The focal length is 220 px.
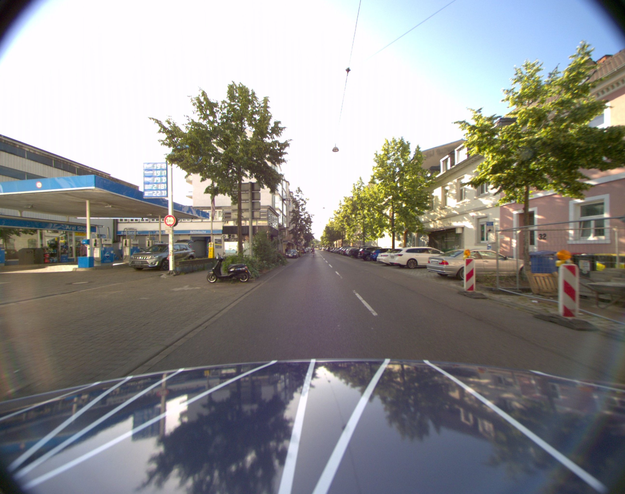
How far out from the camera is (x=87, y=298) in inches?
279

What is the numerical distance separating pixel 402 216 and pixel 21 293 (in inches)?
853

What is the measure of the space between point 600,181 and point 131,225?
43261 millimetres

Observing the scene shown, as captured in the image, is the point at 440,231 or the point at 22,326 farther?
the point at 440,231

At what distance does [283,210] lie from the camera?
46.7m

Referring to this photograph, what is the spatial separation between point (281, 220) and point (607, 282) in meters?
38.6

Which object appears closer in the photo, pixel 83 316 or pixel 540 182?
pixel 83 316

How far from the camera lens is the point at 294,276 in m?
12.9

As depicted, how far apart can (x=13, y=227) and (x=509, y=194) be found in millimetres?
27246

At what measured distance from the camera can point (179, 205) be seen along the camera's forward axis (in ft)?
54.0

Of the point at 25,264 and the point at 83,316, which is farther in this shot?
the point at 25,264

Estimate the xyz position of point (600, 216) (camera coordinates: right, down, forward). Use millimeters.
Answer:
(13070, -1478, 10019)

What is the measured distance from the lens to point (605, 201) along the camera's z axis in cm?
934

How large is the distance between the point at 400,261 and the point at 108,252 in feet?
61.0

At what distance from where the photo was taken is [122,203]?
13.2 m

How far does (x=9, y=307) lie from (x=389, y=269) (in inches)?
669

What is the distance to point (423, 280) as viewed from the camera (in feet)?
35.0

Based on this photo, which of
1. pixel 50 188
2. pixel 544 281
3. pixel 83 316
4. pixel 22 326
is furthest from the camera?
pixel 50 188

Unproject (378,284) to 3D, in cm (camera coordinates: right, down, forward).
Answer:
(282, 155, 960)

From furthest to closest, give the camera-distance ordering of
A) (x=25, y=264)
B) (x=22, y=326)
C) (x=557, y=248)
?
(x=25, y=264) > (x=557, y=248) > (x=22, y=326)

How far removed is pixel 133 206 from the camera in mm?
14008

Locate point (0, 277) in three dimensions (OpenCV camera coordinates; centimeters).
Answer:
(-1566, 138, 1098)

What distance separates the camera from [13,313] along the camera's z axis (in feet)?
17.6
